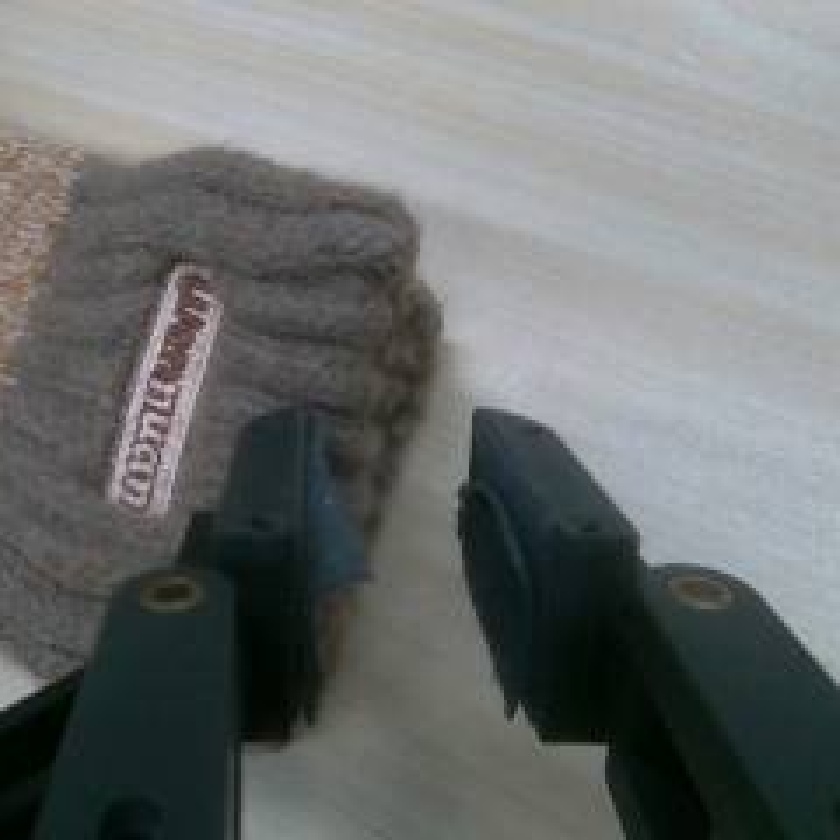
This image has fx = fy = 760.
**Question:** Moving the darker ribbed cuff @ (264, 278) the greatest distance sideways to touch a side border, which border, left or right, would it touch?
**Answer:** Right.

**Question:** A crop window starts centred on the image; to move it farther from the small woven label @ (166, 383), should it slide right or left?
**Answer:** Right.

